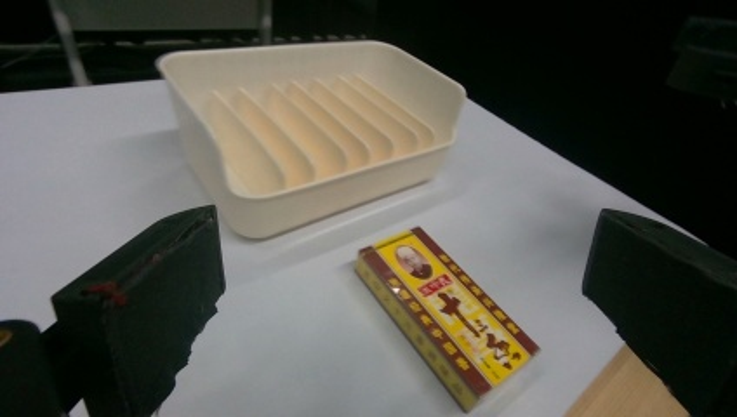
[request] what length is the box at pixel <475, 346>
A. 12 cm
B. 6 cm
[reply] A.
